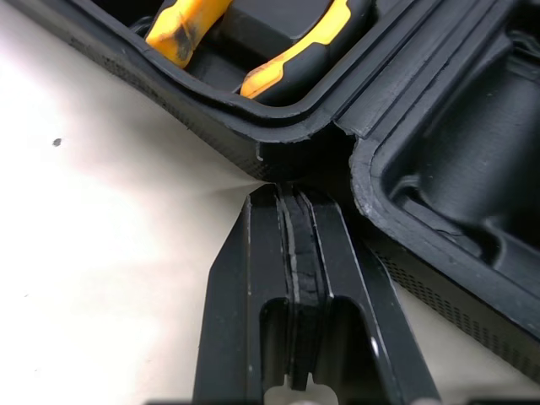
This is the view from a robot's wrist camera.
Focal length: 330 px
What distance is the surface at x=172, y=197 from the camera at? The camera is 0.101m from the surface at x=172, y=197.
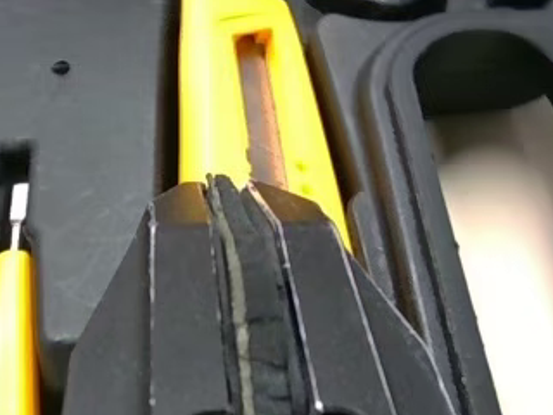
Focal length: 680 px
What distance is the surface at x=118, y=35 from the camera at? The camera is 0.141m from the surface at x=118, y=35.
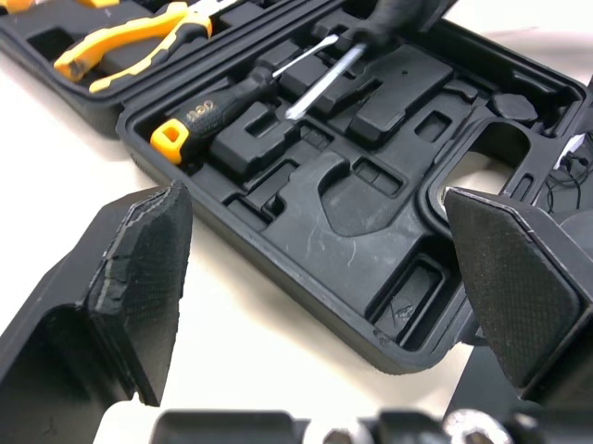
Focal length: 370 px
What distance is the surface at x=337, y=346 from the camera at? The camera is 0.161m from the surface at x=337, y=346.
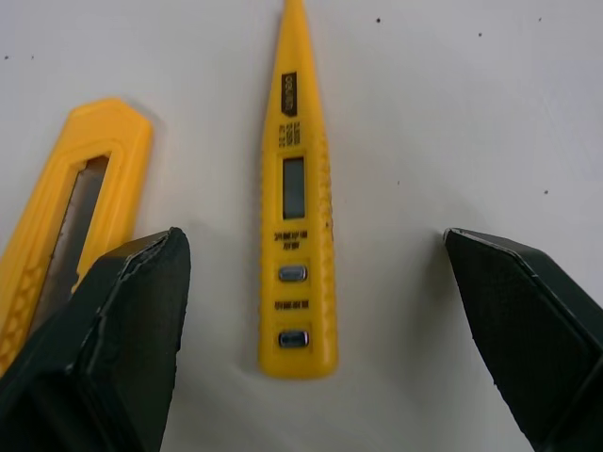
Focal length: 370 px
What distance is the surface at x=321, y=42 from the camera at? The camera is 0.122m from the surface at x=321, y=42.
